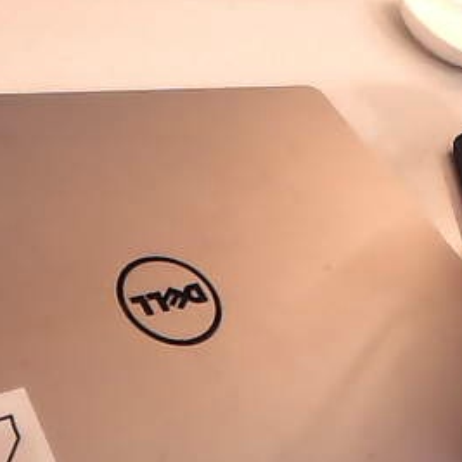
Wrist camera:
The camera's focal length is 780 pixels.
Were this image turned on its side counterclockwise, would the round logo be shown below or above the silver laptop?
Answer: below
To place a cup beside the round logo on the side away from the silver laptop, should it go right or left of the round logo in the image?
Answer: left
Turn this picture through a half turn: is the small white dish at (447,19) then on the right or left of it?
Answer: left
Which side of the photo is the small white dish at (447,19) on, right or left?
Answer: right
